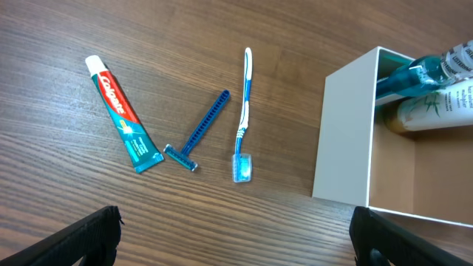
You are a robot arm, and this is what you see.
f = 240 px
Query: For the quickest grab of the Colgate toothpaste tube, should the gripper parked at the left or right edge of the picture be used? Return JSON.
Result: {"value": "left"}
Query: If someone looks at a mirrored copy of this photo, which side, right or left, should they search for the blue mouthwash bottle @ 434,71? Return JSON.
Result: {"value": "left"}
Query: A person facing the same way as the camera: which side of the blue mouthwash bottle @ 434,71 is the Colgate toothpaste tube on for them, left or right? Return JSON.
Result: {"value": "left"}
